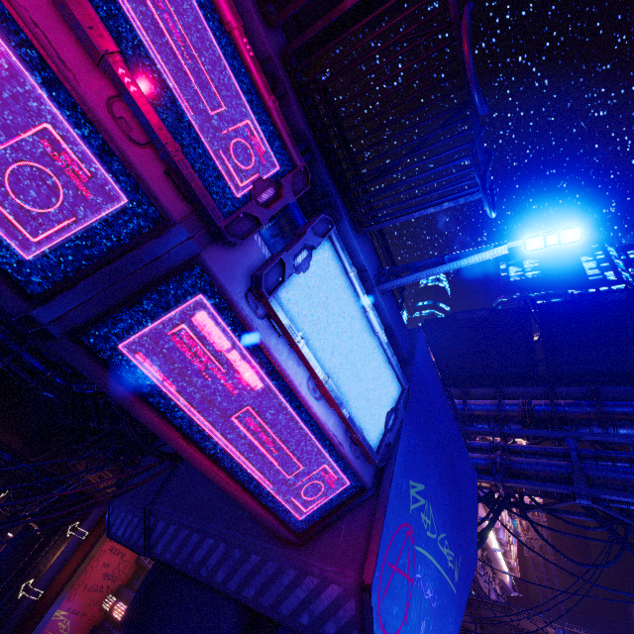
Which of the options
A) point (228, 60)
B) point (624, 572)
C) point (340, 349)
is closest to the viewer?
point (228, 60)

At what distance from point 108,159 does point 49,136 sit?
15.9 inches

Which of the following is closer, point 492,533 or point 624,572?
point 492,533

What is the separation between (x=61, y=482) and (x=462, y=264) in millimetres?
35261

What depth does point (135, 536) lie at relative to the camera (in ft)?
31.6

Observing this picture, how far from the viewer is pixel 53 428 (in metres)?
23.1

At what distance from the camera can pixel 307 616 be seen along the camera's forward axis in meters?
4.95

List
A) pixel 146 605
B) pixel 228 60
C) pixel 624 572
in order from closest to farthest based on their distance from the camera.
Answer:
pixel 228 60
pixel 146 605
pixel 624 572

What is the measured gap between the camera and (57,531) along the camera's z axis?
27141mm

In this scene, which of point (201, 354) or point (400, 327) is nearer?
point (201, 354)

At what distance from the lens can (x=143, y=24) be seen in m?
2.56

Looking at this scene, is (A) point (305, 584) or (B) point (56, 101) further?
(A) point (305, 584)

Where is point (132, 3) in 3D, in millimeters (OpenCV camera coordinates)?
(-1456, -2471, 2498)

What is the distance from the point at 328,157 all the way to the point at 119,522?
40.6 feet

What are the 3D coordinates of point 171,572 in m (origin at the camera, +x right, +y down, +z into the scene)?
(-3.20, 5.62, 6.98)

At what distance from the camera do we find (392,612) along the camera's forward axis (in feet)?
15.7

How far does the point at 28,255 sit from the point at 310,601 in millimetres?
5940

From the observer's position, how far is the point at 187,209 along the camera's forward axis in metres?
3.06

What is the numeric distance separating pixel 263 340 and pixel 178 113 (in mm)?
2320

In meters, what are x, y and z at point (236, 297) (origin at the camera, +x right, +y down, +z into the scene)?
(-0.87, -0.21, 3.42)

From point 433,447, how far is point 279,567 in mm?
4254

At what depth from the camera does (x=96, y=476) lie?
85.8 feet

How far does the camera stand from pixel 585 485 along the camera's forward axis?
11000 millimetres
